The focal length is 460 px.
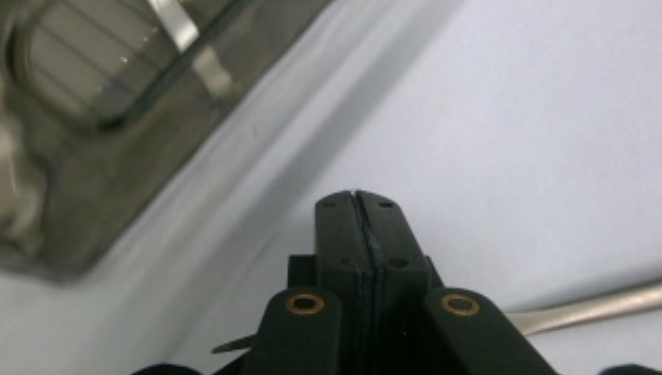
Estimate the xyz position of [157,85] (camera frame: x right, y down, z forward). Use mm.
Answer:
(-36, -21, 94)

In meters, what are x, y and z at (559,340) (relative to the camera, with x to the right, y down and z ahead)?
(0.053, 0.035, 0.107)

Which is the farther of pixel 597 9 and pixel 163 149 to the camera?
pixel 597 9

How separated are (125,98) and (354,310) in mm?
94

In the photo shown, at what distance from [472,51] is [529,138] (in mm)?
29

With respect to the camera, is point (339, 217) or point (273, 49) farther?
point (273, 49)

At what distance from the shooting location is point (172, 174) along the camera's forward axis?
0.390ft

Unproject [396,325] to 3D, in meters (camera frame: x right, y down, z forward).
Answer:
(0.011, 0.023, 0.077)

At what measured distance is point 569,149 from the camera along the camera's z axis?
0.121 meters

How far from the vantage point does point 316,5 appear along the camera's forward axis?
12.9cm

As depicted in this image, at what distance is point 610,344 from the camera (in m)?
0.106

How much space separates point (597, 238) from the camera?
0.373ft

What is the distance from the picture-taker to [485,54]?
5.14 inches

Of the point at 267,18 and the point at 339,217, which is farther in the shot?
the point at 267,18

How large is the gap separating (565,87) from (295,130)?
0.074 m

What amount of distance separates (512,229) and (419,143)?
1.26 inches

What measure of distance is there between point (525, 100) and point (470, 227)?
0.039 meters

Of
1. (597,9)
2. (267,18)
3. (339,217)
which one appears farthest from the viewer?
(597,9)

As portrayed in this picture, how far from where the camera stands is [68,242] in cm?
10.1

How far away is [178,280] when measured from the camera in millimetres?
114

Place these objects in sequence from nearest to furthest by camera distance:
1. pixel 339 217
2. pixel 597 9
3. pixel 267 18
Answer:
1. pixel 339 217
2. pixel 267 18
3. pixel 597 9

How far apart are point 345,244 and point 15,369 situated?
9.1 centimetres

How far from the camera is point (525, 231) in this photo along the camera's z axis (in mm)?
115
